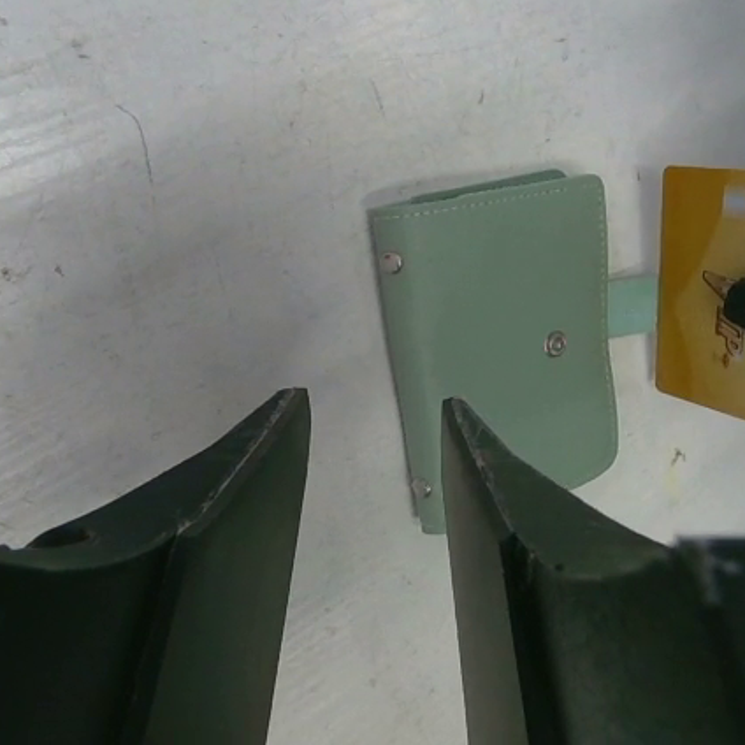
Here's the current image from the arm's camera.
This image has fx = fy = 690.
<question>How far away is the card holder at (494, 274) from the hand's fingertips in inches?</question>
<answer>3.1 in</answer>
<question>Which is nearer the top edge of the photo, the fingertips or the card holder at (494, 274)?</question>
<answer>the card holder at (494, 274)</answer>
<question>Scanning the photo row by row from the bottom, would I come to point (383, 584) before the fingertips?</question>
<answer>yes</answer>
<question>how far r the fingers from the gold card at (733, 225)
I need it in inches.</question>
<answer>5.5 in</answer>
